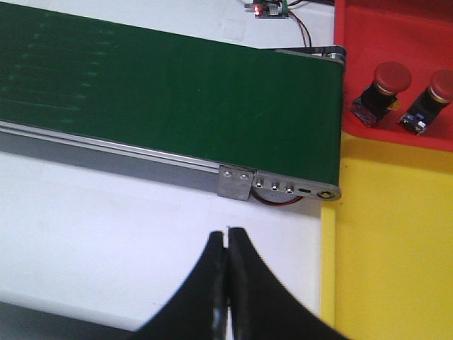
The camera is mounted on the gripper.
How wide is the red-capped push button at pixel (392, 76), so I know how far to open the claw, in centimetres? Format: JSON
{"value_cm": 3.7}

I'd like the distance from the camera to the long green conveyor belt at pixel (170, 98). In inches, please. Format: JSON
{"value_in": 13.8}

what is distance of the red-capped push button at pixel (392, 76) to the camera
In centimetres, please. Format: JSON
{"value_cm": 36.4}

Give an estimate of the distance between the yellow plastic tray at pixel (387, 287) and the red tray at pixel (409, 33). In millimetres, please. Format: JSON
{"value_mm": 359}

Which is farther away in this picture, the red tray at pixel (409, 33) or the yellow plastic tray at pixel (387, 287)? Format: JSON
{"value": "red tray"}

